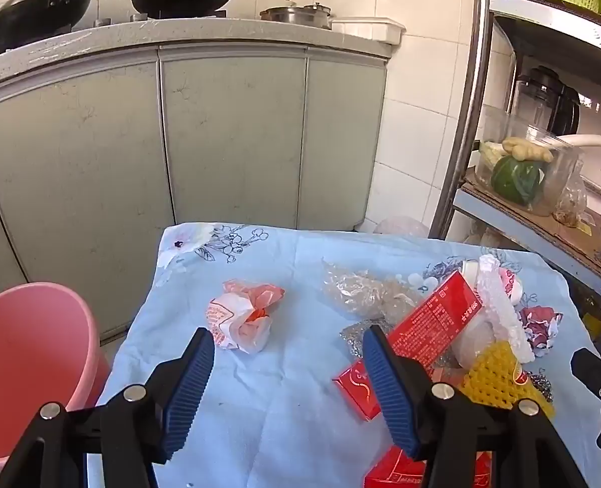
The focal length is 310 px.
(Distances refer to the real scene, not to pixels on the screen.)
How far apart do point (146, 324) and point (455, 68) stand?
1014 mm

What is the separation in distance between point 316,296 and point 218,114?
53.2 cm

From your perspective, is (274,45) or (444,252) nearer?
(444,252)

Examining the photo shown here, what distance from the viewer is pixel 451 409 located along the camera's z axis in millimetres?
66

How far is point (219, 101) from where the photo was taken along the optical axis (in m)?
0.632

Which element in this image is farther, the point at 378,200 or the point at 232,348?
the point at 378,200

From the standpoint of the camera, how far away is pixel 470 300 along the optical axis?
22.8 centimetres

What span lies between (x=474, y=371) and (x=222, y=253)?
0.276m

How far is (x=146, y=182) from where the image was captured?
0.610 meters

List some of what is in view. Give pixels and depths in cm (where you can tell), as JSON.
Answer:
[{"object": "pink plastic bucket", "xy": [13, 365]}, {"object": "crumpled orange-and-white plastic wrapper", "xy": [244, 317], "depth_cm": 21.8}]

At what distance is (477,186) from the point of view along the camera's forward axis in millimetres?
507

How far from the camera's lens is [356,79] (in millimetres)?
873

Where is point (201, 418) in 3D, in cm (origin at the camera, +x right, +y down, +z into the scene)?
(-7.0, 12.4, 18.8)

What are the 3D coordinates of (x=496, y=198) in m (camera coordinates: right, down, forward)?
(0.355, -0.085, 0.475)

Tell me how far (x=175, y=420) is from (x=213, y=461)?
13.6 cm

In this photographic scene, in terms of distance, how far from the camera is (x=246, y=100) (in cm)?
67.8

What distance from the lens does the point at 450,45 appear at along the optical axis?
2.400ft

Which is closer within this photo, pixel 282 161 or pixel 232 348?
pixel 232 348
